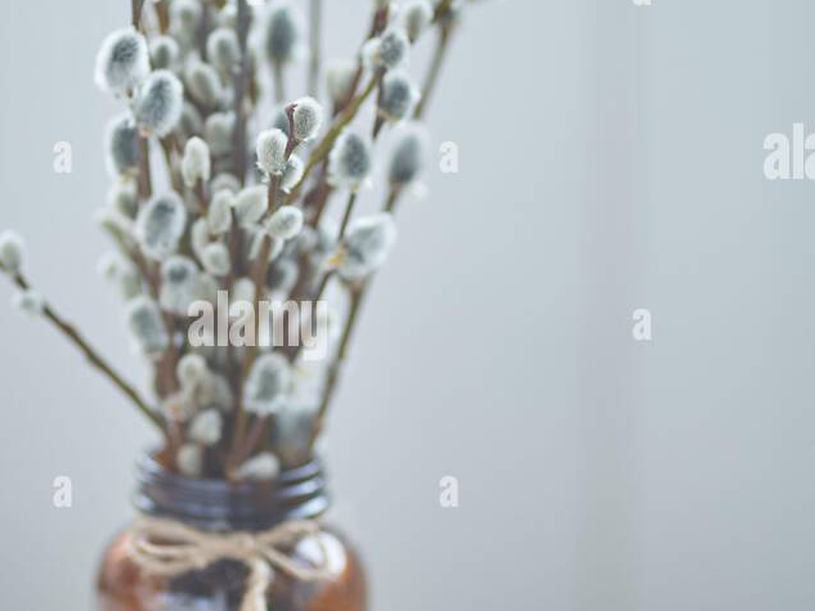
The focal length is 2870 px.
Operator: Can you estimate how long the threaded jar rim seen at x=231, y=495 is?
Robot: 5.4 cm, roughly.
